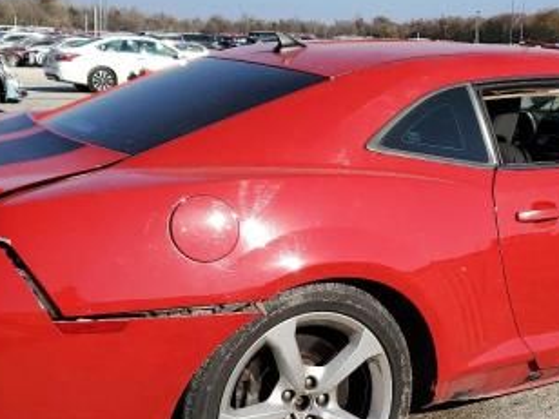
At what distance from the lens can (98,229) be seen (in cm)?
261

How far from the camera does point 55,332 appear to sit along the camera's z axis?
2563 mm

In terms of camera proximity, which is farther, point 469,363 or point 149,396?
point 469,363

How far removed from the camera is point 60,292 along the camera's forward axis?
2554 mm

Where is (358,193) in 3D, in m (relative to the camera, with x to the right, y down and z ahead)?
(0.24, -0.05, 2.93)

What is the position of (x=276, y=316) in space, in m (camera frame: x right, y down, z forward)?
(-0.01, 0.31, 2.76)

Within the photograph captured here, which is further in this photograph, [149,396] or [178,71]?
[178,71]

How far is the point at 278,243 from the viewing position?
274cm

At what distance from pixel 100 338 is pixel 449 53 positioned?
1.66 meters

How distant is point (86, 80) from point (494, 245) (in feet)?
71.3

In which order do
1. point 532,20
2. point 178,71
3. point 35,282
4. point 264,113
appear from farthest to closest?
point 532,20 > point 178,71 > point 264,113 > point 35,282

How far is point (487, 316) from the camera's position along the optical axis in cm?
315

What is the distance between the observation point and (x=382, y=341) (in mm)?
2958

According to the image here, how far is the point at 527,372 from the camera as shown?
333 cm

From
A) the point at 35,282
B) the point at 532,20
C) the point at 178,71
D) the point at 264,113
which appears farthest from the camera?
the point at 532,20

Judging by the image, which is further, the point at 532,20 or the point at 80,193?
the point at 532,20

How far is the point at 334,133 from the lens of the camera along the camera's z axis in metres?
3.03

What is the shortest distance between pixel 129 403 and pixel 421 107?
4.44 ft

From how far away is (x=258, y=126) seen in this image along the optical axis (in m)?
3.01

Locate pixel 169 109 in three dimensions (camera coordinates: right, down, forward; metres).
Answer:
(-0.37, -0.33, 3.32)

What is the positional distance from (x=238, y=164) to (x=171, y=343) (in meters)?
0.58

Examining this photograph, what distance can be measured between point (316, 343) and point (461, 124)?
3.01ft

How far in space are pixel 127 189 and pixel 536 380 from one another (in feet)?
5.45
